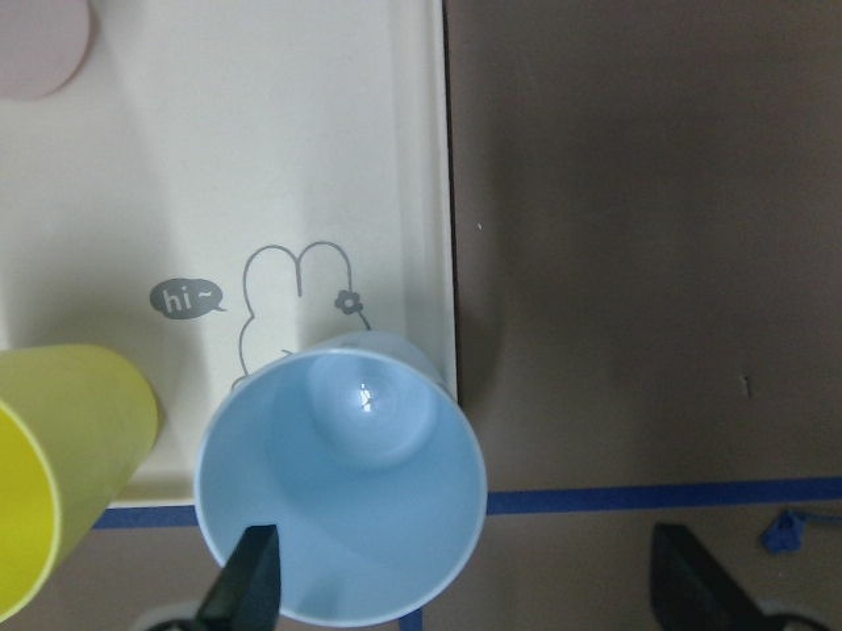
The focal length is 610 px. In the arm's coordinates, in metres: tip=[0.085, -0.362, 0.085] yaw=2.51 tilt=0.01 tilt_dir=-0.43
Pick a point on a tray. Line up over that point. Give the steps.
Tray: pixel (262, 133)
Spot straight below the gripper: (471, 533)
Error right in the image ≈ -0.071 m
Error up in the image ≈ 0.119 m
Image right, in the arm's axes = (cos(yaw), sin(yaw)) = (cos(2.51), sin(2.51)) = (-0.807, 0.590)
Image up, in the arm's axes = (-sin(yaw), cos(yaw)) = (-0.590, -0.807)
Move = error right × image right + error up × image up = -0.071 × (-0.807, 0.590) + 0.119 × (-0.590, -0.807) = (-0.013, -0.138) m
New position = tip + move = (0.085, -0.362) + (-0.013, -0.138) = (0.072, -0.500) m
Length of the move = √((-0.013)² + (-0.138)²) = 0.139 m
Already lined up (within 0.02 m)? 0.139 ≥ 0.02, so no
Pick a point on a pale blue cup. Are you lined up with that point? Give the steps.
Pale blue cup: pixel (341, 492)
Spot straight below the gripper: (471, 533)
Error right in the image ≈ -0.044 m
Error up in the image ≈ -0.011 m, ignoring height (the point only appears above the landing spot because of the viewpoint)
Image right, in the arm's axes = (cos(yaw), sin(yaw)) = (cos(2.51), sin(2.51)) = (-0.807, 0.590)
Image up, in the arm's axes = (-sin(yaw), cos(yaw)) = (-0.590, -0.807)
Move = error right × image right + error up × image up = -0.044 × (-0.807, 0.590) + (-0.011) × (-0.590, -0.807) = (0.042, -0.017) m
New position = tip + move = (0.085, -0.362) + (0.042, -0.017) = (0.127, -0.379) m
Length of the move = √(0.042² + (-0.017)²) = 0.045 m
Lined up (within 0.02 m)? 0.045 ≥ 0.02, so no
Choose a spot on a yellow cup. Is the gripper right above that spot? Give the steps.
Yellow cup: pixel (67, 460)
Spot straight below the gripper: (471, 533)
Error right in the image ≈ -0.111 m
Error up in the image ≈ 0.019 m
Image right, in the arm's axes = (cos(yaw), sin(yaw)) = (cos(2.51), sin(2.51)) = (-0.807, 0.590)
Image up, in the arm's axes = (-sin(yaw), cos(yaw)) = (-0.590, -0.807)
Move = error right × image right + error up × image up = -0.111 × (-0.807, 0.590) + 0.019 × (-0.590, -0.807) = (0.078, -0.081) m
New position = tip + move = (0.085, -0.362) + (0.078, -0.081) = (0.163, -0.443) m
Length of the move = √(0.078² + (-0.081)²) = 0.112 m
Lined up (within 0.02 m)? 0.112 ≥ 0.02, so no
